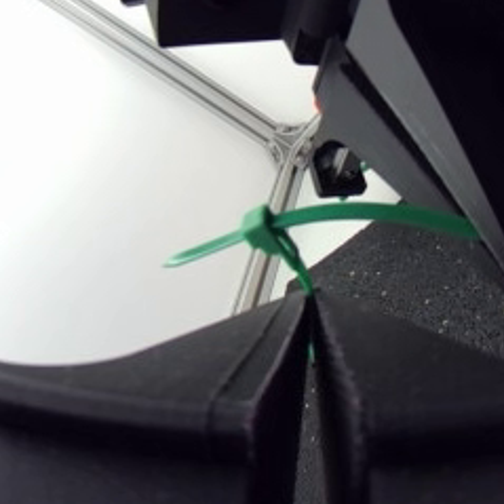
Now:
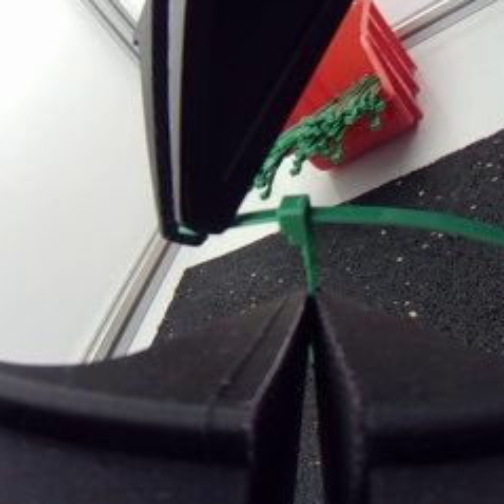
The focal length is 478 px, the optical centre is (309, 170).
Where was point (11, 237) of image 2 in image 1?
[114, 292]
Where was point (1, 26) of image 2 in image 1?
[53, 99]
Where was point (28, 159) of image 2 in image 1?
[113, 215]
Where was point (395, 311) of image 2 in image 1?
[488, 278]
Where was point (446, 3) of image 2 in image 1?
out of view
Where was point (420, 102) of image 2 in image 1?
hidden
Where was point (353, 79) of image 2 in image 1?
hidden
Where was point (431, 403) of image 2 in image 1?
on the gripper
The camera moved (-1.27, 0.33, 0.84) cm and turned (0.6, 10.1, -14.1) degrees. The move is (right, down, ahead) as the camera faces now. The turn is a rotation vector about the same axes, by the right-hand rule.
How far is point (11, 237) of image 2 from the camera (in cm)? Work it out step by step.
Same point in image 1: (114, 292)
Lens distortion: too large to triangulate
Depth by eye ≈ 53.3 cm
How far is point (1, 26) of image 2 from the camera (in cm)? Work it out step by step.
Same point in image 1: (53, 99)
Lens distortion: too large to triangulate
Depth by eye ≈ 61.9 cm
